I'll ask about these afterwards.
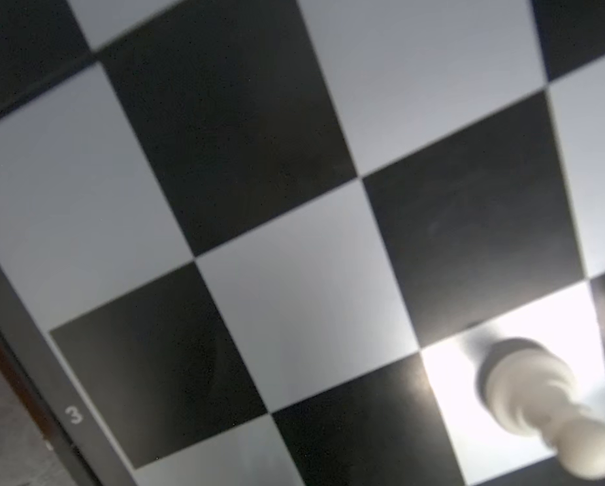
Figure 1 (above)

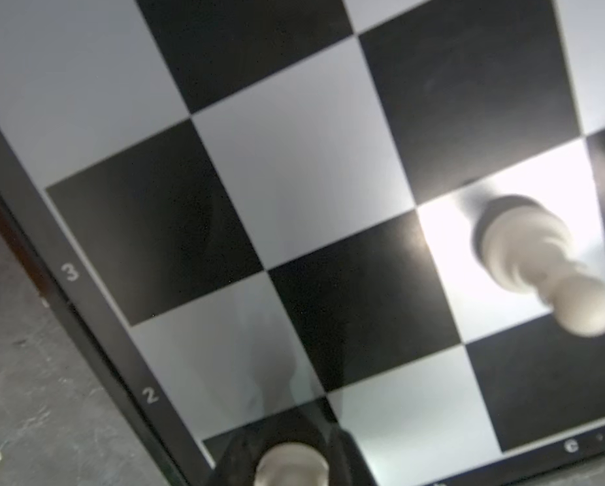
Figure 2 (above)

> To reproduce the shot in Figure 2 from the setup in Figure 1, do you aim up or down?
down
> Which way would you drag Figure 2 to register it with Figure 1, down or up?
down
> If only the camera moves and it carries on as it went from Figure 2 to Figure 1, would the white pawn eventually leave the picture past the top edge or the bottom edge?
the bottom edge
